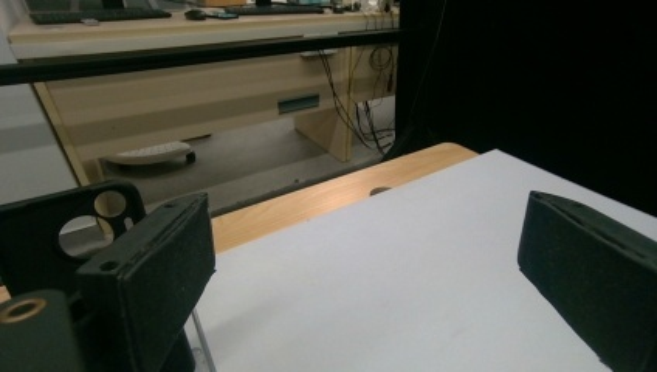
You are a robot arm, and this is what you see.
Input: Which sits closer to the camera, the spot at (129,140) or the spot at (288,189), in this frame? Reply in plain English.
Output: The spot at (129,140) and the spot at (288,189) differ in depth, and the closer of them is the spot at (129,140).
Input: What is the depth value of the spot at (149,27)? Reply in plain English.
Output: From the look of it, the spot at (149,27) is 110.9 centimeters from the camera.
Input: Along the viewing direction, how far away is the spot at (160,72)? Reply in plain English.
Output: The spot at (160,72) lies at roughly 117.4 centimeters from the camera.
Input: the spot at (166,44) further from lens than the spot at (188,287)
Answer yes or no.
Output: Yes.
